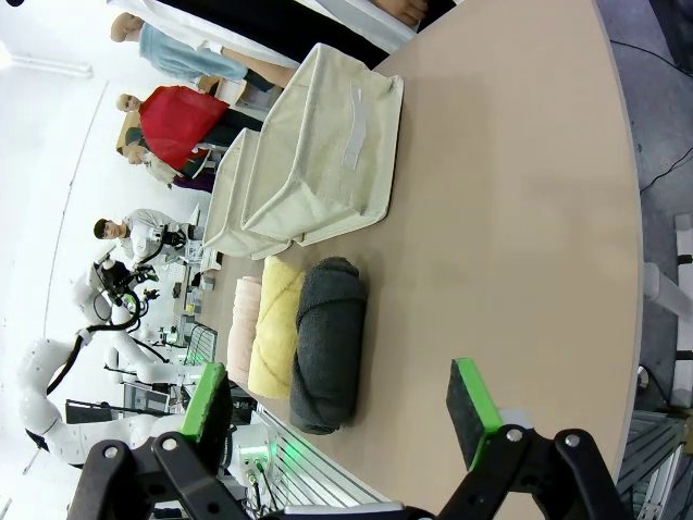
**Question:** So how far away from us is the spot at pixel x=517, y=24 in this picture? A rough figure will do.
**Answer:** 14 in.

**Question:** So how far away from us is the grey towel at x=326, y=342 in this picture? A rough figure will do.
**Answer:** 18 in.

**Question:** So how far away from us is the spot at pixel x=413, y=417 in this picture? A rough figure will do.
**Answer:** 15 in.

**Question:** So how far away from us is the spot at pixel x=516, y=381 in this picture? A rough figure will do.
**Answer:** 11 in.

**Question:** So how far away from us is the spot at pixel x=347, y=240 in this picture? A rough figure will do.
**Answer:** 23 in.

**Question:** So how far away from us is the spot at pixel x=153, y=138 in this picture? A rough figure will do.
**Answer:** 122 in.

